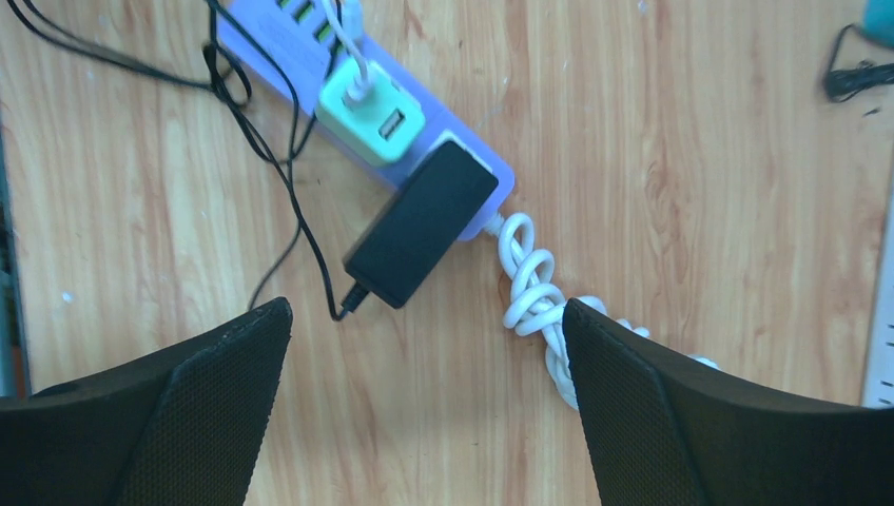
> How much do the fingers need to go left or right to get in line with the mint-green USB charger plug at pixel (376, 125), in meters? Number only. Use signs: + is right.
-0.020
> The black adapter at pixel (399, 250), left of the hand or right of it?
left
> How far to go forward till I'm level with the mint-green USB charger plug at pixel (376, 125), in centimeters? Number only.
7.1
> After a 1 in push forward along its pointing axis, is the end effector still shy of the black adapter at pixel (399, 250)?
Yes
